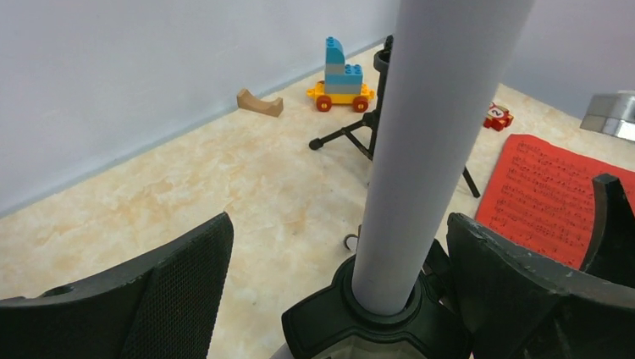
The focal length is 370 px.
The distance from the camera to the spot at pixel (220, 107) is 65.1 centimeters.
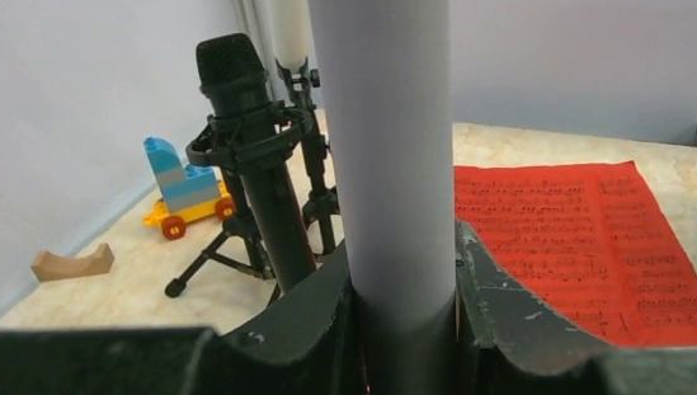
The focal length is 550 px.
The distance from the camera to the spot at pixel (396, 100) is 7.3 centimeters.
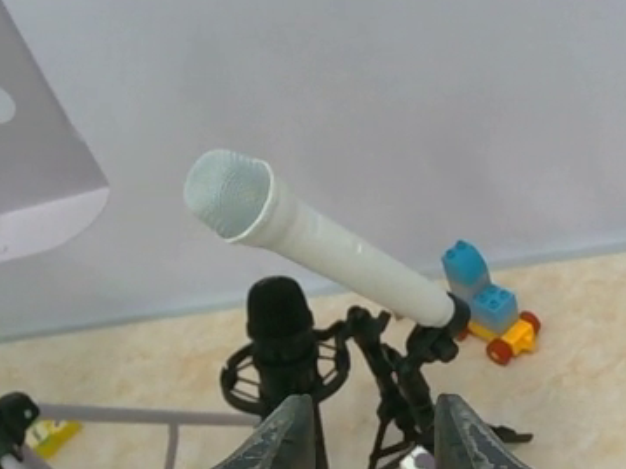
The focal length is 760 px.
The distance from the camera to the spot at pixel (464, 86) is 78.8 centimeters.
